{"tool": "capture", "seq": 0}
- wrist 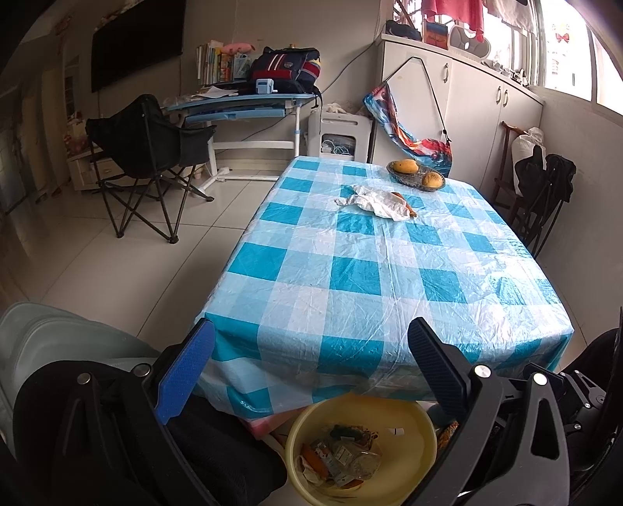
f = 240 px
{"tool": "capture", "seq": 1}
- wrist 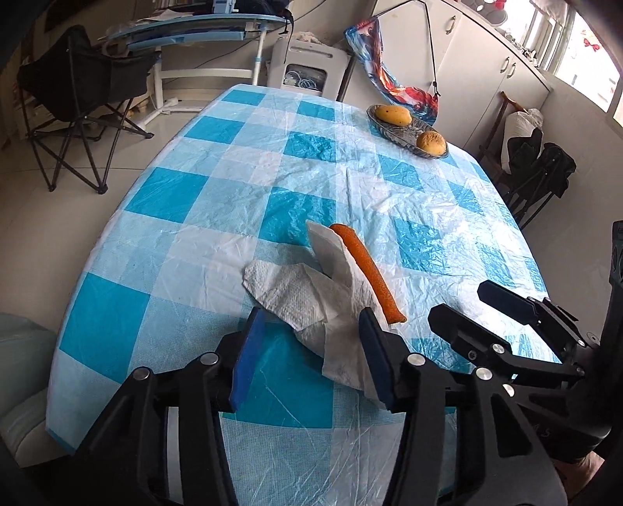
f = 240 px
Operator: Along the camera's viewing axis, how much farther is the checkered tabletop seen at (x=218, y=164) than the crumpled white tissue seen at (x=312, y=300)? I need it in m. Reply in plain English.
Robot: The checkered tabletop seen at (x=218, y=164) is farther by 0.061m.
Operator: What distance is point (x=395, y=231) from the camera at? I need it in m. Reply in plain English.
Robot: 0.194m, roughly.
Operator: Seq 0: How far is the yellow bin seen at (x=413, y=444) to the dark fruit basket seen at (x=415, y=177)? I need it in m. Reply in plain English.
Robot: Estimated: 0.546m.
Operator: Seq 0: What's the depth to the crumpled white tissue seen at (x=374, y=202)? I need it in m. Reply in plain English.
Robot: Approximately 0.374m.
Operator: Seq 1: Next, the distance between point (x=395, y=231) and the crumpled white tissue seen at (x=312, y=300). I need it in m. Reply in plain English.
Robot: Somewhere around 0.104m.
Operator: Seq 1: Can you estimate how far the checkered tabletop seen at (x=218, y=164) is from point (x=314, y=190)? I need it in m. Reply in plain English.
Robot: Roughly 0.089m.
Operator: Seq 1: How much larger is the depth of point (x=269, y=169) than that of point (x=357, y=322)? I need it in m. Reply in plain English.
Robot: Depth difference is 0.082m.
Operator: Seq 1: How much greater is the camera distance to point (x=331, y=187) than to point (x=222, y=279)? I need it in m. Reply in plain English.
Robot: by 0.073m
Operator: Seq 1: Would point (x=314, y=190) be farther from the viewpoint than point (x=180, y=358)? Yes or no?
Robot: yes
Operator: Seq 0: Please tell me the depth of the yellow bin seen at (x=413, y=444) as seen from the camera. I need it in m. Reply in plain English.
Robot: That's 0.274m.
